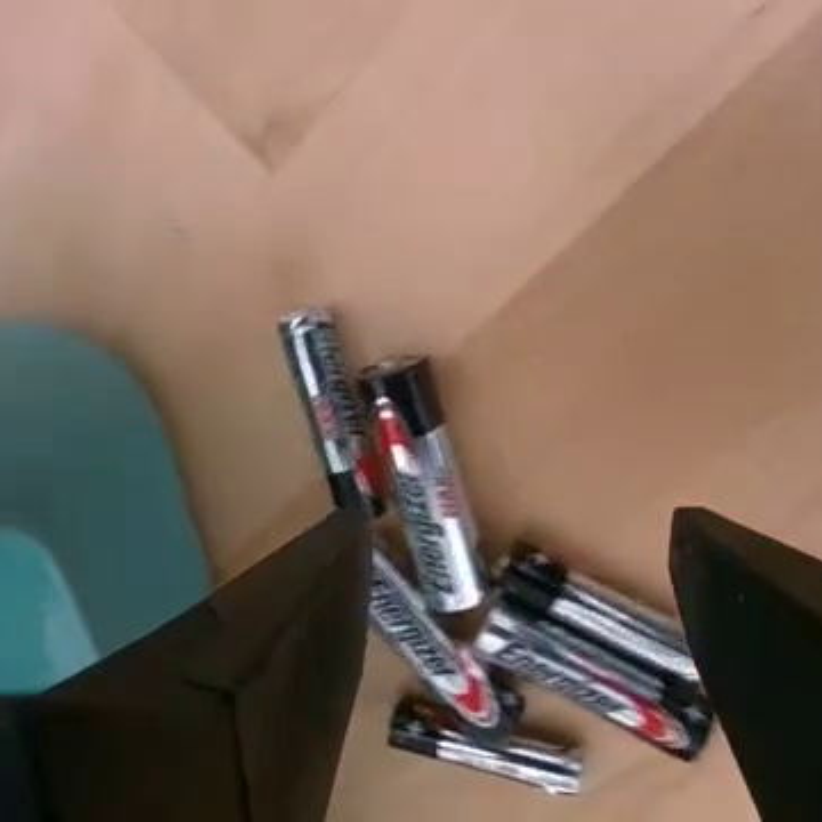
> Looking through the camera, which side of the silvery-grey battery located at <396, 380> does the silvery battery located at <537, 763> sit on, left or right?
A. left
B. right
B
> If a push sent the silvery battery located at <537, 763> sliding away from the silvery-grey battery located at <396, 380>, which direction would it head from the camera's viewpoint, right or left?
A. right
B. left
A
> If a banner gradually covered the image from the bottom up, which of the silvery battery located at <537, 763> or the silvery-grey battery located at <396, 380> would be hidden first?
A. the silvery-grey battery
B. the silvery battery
B
